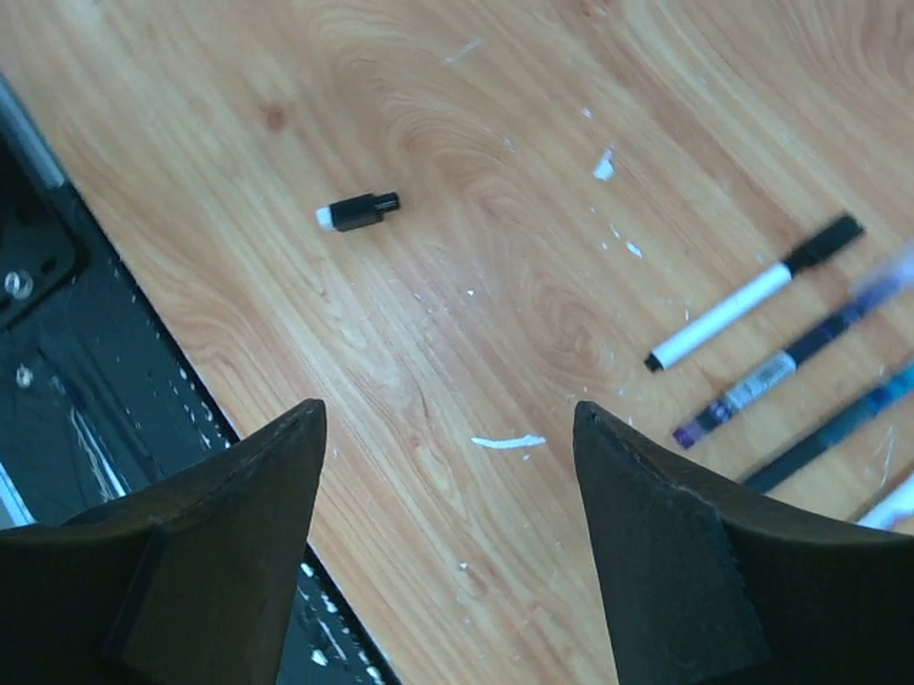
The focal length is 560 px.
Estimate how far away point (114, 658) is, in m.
0.06
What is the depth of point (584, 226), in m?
0.26
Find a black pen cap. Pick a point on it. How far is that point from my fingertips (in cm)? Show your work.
Where the fingertips would meet: pixel (428, 412), depth ≈ 14.9 cm
Black pen cap: pixel (846, 229), depth ≈ 23.1 cm
Ahead = object depth - fingertip depth = 23.1 - 14.9 = 8.2 cm
Right of the fingertips ≈ 17.2 cm
Down from the fingertips ≈ -6.6 cm
Total distance = √(ahead² + right² + down²) = √(8.2² + 17.2² + (-6.6)²) = 20.2 cm
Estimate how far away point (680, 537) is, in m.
0.08
